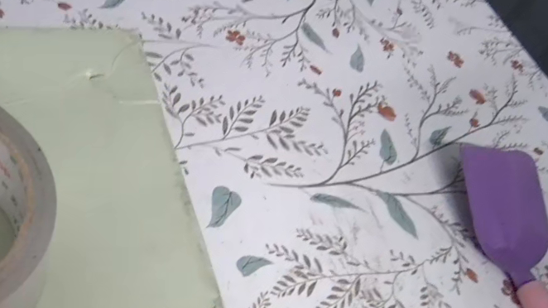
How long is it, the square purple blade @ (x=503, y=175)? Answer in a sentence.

That's around 91 mm.

